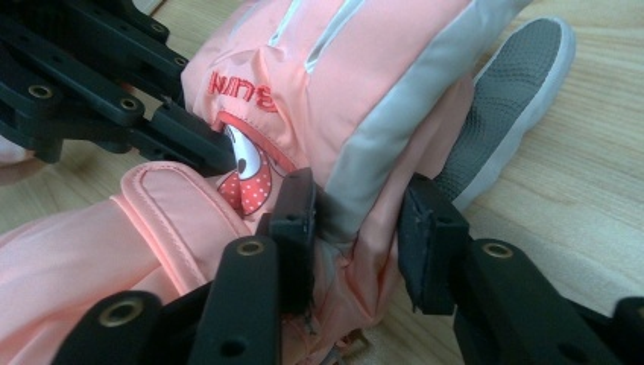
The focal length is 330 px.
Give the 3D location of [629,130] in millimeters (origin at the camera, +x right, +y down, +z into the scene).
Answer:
(118, -20, 126)

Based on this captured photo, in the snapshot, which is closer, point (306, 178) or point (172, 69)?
point (306, 178)

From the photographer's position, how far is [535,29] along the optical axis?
0.386 ft

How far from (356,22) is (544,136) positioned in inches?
4.01

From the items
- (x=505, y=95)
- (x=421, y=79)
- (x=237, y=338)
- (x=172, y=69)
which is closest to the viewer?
(x=237, y=338)

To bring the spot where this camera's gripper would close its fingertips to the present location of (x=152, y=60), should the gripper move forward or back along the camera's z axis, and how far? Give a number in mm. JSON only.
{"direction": "forward", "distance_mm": 25}

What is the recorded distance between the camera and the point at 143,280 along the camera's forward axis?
0.082 m

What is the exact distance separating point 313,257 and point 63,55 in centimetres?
10.5

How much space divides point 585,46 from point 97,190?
10.24 inches

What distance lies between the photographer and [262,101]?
0.096m

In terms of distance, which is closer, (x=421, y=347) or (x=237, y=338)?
(x=237, y=338)

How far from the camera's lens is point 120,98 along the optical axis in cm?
10.8

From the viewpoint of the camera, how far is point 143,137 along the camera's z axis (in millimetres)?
97

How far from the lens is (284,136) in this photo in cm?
9.6

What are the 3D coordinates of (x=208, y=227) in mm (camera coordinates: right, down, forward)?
(-31, 12, 90)

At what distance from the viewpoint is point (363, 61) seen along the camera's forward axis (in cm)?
7.6

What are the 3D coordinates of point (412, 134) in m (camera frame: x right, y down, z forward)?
(0.022, -0.012, 0.081)

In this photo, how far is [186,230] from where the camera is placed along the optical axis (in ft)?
0.289

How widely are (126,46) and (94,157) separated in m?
0.102

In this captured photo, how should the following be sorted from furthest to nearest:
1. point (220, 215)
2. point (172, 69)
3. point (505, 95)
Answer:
point (172, 69), point (505, 95), point (220, 215)

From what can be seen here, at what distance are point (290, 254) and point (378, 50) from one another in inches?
1.94

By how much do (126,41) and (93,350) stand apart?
126mm

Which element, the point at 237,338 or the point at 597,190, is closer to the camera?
the point at 237,338

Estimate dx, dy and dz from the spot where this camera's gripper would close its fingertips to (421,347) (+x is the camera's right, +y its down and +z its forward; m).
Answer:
(0.027, 0.052, 0.005)

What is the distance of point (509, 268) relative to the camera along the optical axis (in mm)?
62

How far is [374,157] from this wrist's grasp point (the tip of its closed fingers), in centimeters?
3.6

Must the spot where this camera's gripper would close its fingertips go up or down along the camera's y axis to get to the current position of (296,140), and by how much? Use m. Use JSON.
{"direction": "up", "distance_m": 0.018}
